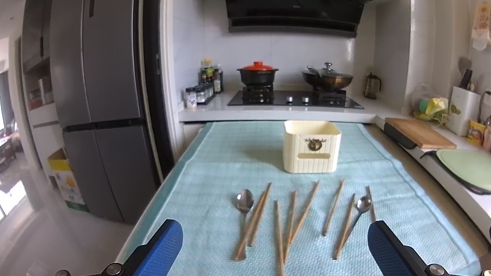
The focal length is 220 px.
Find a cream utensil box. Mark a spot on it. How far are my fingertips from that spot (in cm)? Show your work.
Where the fingertips would meet: at (273, 216), depth ≈ 13.1 cm
Cream utensil box: at (310, 142), depth ≈ 61.5 cm
Forward = object depth - fingertip depth = 61.5 - 13.1 = 48.4 cm
Right of the fingertips ≈ 10.3 cm
Down from the fingertips ≈ -8.1 cm
Straight-line distance = √(forward² + right² + down²) = √(48.4² + 10.3² + (-8.1)²) = 50.1 cm
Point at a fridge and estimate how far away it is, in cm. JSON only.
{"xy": [95, 74], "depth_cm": 87.1}
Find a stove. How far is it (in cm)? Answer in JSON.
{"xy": [252, 95], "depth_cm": 125.9}
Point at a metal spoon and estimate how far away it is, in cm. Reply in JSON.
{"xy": [244, 200], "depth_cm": 52.1}
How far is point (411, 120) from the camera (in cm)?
95.9
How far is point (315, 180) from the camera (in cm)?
62.8
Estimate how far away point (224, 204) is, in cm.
53.2
